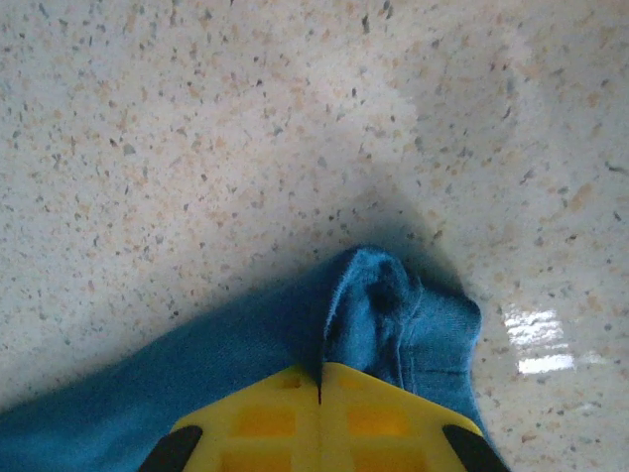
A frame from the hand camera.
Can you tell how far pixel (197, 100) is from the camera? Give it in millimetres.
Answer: I'd estimate 129 millimetres.
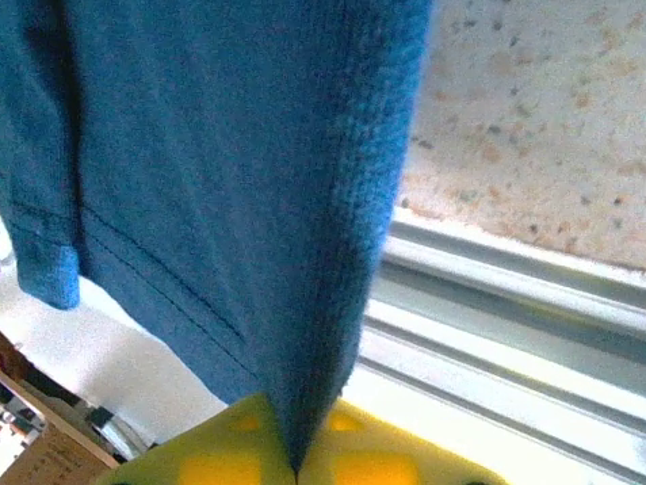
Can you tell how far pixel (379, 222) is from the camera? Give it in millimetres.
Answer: I'd estimate 81 millimetres.
